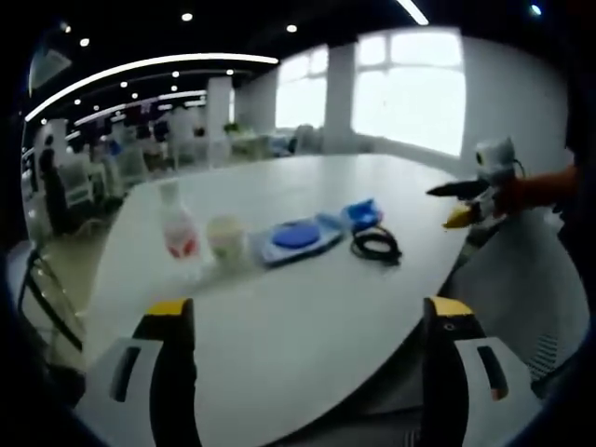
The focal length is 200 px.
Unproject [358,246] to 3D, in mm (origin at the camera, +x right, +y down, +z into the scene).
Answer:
(113, 58, 410)

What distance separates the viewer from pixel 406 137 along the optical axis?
7.406 ft

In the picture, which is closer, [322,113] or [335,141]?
[335,141]

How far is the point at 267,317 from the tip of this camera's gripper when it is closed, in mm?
165

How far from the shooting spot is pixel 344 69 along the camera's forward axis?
2.54 m

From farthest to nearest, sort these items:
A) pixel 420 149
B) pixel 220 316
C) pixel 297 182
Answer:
pixel 420 149 > pixel 297 182 > pixel 220 316

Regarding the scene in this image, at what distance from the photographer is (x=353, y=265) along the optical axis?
36.6 cm

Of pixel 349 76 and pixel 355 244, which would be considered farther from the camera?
pixel 349 76

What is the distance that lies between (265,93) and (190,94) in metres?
2.42

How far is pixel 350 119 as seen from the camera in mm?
2828

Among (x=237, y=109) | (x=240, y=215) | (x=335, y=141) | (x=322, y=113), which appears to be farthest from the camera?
(x=237, y=109)

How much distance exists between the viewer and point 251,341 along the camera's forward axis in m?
0.21

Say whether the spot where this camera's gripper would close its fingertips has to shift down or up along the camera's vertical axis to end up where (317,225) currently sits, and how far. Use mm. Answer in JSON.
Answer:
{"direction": "up", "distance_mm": 34}

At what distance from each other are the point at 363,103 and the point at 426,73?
112.8 centimetres

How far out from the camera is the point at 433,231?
49.5 cm

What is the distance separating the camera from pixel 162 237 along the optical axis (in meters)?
0.40

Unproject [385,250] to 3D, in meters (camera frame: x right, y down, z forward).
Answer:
(0.177, 0.070, 0.414)

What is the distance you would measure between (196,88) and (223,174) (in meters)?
5.81

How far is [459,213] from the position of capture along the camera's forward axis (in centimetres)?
19.3

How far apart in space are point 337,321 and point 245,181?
2.340ft

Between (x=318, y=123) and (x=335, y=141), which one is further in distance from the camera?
(x=318, y=123)

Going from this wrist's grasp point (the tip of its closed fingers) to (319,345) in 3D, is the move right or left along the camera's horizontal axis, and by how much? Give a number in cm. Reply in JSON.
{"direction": "right", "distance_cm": 2.0}

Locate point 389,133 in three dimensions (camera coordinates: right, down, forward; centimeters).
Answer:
(118.1, -120.1, 243.6)

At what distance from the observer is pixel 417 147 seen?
2.17 metres

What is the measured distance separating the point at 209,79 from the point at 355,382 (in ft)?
20.50

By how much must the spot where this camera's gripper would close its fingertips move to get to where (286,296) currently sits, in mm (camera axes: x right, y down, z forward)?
(-28, 71, 168)

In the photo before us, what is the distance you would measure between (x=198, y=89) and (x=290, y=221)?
6.37 metres
